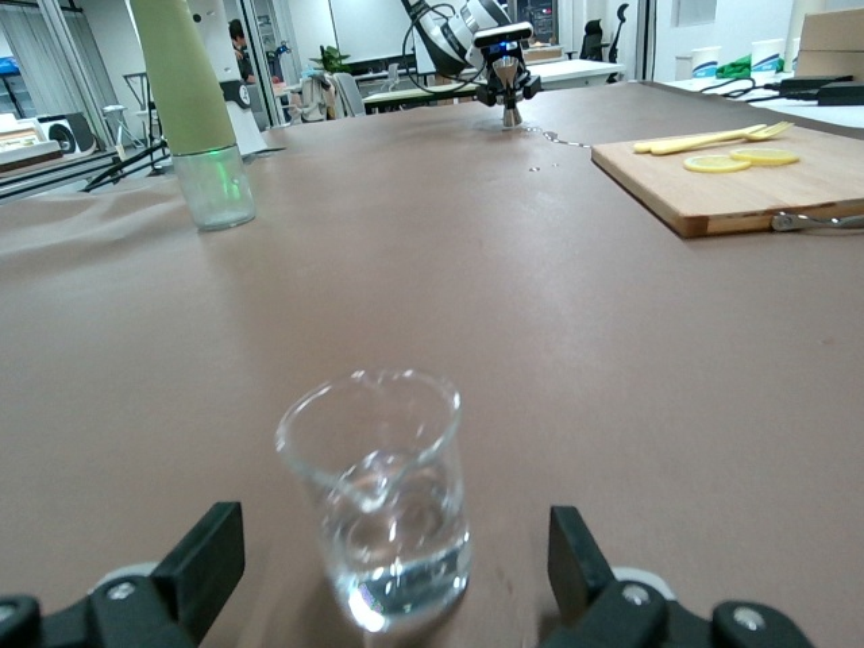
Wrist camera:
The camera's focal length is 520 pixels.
**Question:** how far is the hand from the wooden cutting board @ (x=824, y=185) at the finger tips
Tell me briefly.
**Answer:** It's 16.9 inches.

